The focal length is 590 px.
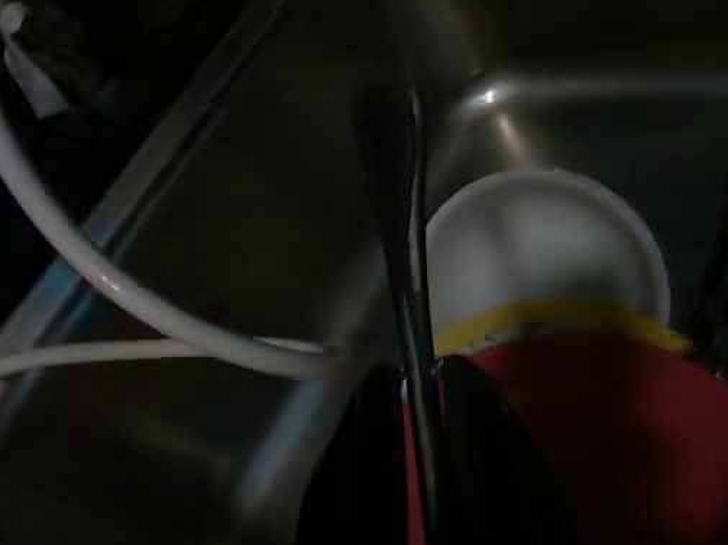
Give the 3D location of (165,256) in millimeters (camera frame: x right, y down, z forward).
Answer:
(-125, -10, 378)

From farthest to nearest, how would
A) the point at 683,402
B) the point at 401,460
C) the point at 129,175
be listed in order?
1. the point at 129,175
2. the point at 683,402
3. the point at 401,460

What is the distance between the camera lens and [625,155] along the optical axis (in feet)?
1.448

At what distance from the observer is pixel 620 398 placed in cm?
30.8

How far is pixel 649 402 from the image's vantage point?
29.8cm

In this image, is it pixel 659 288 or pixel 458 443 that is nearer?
pixel 458 443

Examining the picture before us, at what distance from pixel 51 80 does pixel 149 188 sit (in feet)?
0.299

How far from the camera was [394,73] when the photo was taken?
1.519 feet

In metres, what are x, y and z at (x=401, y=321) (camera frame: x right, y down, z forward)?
(0.007, 0.009, 0.111)

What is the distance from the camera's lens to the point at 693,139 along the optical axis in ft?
1.349

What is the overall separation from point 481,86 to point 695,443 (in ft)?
1.104

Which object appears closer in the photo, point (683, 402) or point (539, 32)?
point (683, 402)

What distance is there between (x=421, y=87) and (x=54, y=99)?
270 mm

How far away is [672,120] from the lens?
425mm

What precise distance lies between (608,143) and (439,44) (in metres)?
0.155

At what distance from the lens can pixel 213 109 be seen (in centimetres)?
39.0

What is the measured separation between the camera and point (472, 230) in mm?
396

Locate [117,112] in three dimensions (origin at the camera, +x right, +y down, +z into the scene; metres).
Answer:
(-0.165, -0.108, 0.398)

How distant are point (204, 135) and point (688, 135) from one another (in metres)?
0.335

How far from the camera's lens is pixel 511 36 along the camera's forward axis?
1.564ft

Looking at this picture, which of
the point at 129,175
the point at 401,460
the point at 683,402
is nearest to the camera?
the point at 401,460

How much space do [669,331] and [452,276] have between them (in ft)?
0.455

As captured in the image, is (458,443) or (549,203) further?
(549,203)
